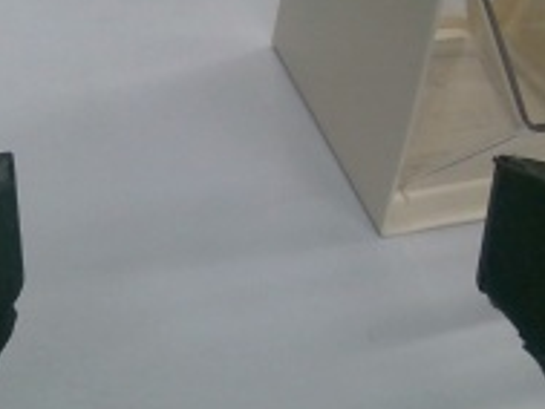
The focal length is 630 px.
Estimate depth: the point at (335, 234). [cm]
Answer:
24.3
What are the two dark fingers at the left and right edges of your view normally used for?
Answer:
They are used for gripping and holding objects.
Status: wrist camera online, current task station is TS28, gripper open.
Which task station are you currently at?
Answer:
I am currently at task station TS28.
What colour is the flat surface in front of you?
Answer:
The surface is a pale bluish grey.
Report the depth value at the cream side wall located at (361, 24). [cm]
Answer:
23.5
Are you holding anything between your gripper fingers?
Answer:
No, there is nothing held between my gripper fingers.
